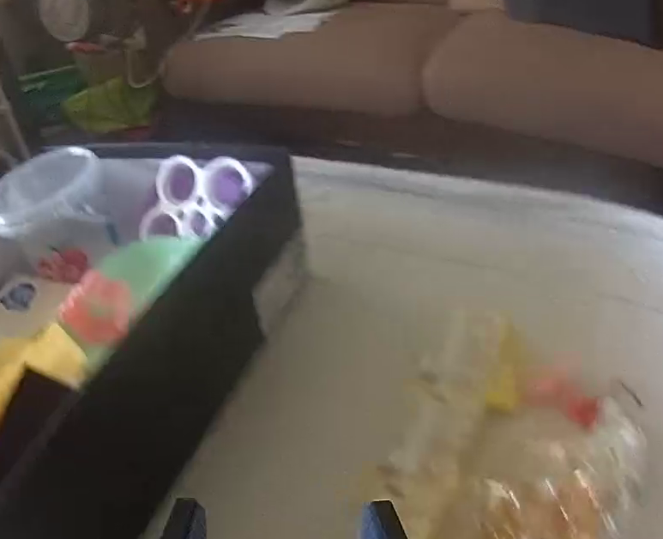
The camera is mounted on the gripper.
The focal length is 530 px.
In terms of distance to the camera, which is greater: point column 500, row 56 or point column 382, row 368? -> Point column 500, row 56.
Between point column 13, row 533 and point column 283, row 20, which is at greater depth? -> Point column 283, row 20.
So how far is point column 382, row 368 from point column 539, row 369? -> 0.111 meters.
